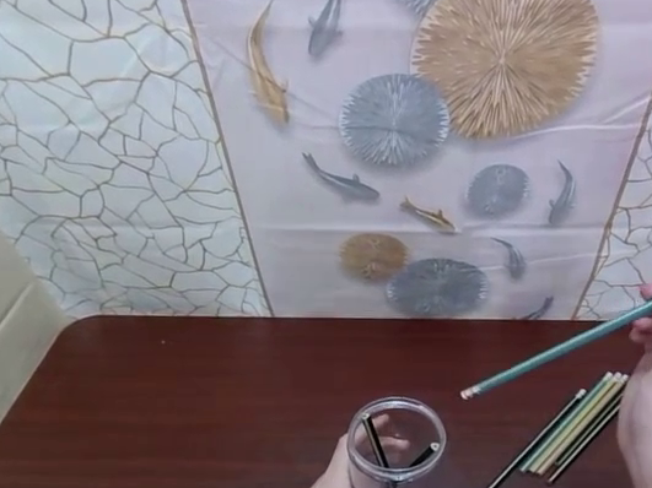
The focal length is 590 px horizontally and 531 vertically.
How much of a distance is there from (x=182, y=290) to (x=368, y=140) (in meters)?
0.337

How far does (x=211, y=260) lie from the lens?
71.4 cm

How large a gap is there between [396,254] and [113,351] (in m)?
0.390

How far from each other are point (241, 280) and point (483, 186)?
0.320 metres

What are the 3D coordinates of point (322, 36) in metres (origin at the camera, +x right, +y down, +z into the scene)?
(-0.001, -0.184, 0.502)

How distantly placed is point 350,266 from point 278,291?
121 mm

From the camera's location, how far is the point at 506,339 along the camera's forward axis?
0.738 meters

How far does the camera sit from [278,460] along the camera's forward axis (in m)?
0.621

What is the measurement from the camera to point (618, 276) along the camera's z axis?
0.657 metres

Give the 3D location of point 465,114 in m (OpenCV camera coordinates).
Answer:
(0.124, -0.128, 0.533)

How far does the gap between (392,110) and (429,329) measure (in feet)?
1.168

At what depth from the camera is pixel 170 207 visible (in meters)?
0.660

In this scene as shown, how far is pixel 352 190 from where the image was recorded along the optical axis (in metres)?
0.612

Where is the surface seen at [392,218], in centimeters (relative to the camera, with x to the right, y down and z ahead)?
(7.1, -3.0, 63.5)

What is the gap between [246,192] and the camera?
643 mm

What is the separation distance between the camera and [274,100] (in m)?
0.551

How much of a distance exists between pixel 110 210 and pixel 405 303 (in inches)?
13.94

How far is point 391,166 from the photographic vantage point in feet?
1.918
